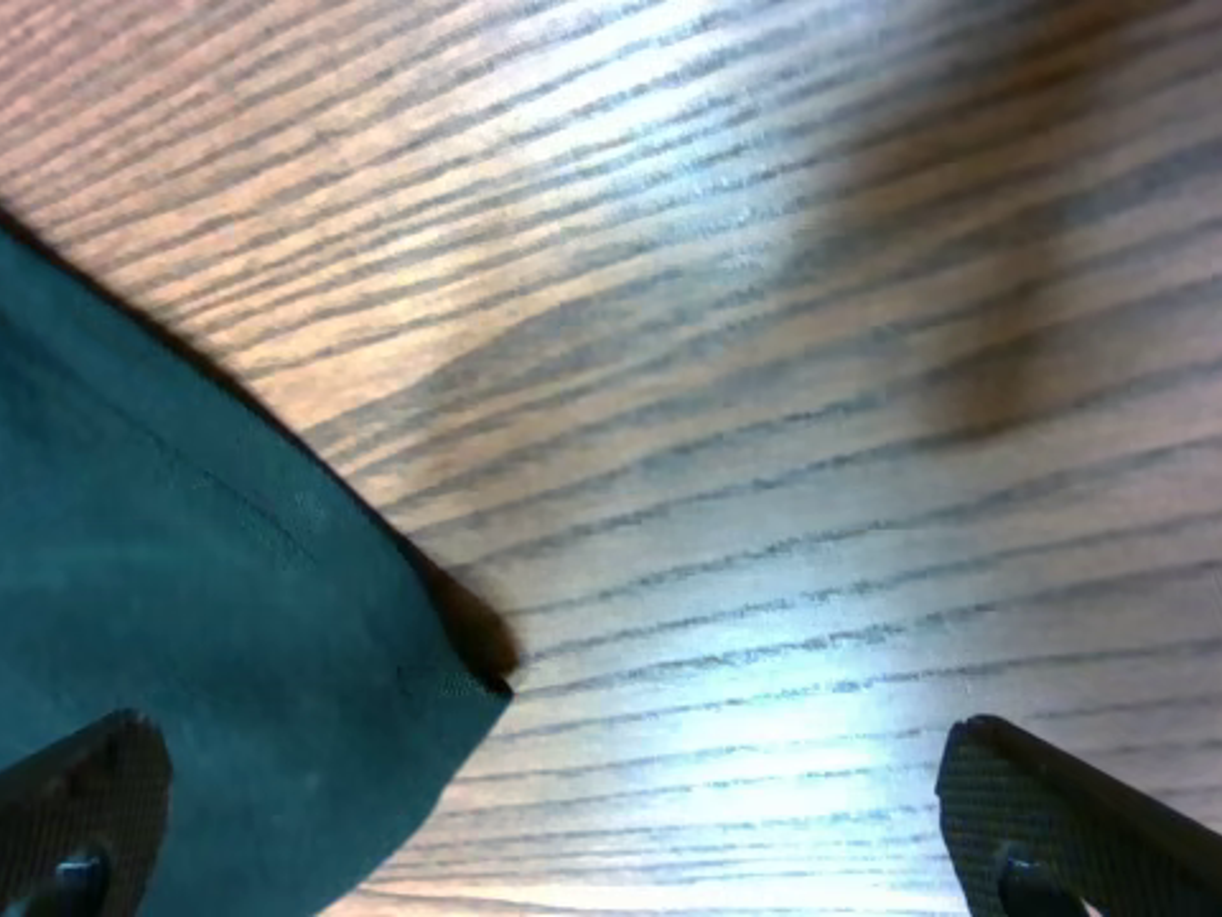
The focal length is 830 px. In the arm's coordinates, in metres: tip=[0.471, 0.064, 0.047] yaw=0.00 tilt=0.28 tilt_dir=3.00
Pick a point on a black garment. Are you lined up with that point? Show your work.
Black garment: at (54, 546)
Where the gripper would land: (637, 547)
Offset right in the image ≈ -0.127 m
Offset up in the image ≈ -0.019 m
Image right, in the arm's axes = (cos(yaw), sin(yaw)) = (cos(0.00), sin(0.00)) = (1.000, 0.000)
Image up, in the arm's axes = (-sin(yaw), cos(yaw)) = (0.000, 1.000)
Move = offset right * image right + offset up * image up = -0.127 * (1.000, 0.000) + (-0.019) * (0.000, 1.000) = (-0.127, -0.019) m
Goal = tip + move = (0.471, 0.064) + (-0.127, -0.019) = (0.344, 0.045) m
Distance to move = sqrt((-0.127)^2 + (-0.019)^2) = 0.128 m
Lined up (within 0.02 m)? 0.128 >= 0.02, so no
